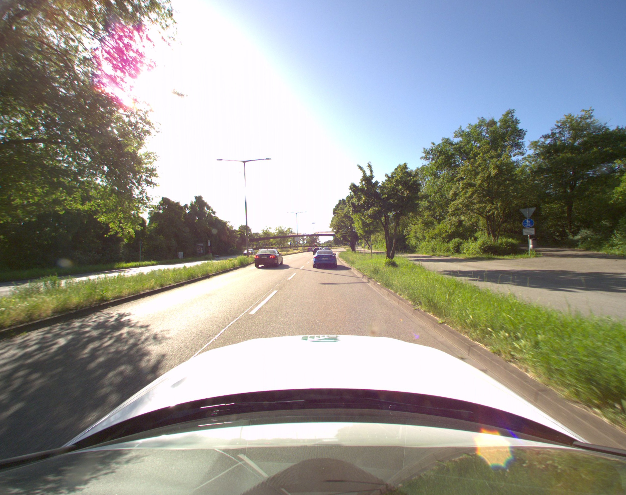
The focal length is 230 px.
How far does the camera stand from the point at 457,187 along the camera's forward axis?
19.6 m

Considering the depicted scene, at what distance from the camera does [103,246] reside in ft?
105

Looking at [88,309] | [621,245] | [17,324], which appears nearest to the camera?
[17,324]

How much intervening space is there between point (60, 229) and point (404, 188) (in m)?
30.5

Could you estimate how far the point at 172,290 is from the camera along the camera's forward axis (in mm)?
8809

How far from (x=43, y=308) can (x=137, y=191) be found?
16.1 ft

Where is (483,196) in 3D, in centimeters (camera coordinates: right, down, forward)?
(1302, -381, 1833)

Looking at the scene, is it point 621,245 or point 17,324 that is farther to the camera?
point 621,245

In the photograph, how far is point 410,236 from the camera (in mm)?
35318

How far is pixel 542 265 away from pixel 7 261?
40.4 m

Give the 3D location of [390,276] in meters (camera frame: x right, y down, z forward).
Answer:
(2.83, 1.16, 9.05)

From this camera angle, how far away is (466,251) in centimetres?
2089

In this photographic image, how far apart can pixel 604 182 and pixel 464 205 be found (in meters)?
12.2

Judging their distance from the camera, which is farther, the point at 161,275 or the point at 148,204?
the point at 161,275

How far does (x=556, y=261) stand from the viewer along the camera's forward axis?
40.8 ft

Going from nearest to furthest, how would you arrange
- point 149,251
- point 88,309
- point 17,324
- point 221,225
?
1. point 17,324
2. point 88,309
3. point 149,251
4. point 221,225

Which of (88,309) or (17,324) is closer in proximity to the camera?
(17,324)

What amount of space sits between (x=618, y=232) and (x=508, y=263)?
10.5 m

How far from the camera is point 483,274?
9.73 metres

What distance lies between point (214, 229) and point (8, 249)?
36.8 metres

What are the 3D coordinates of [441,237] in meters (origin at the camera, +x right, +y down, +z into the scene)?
(13.97, -0.90, 26.39)

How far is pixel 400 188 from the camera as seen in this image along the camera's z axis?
11858mm

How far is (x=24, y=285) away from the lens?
308 inches
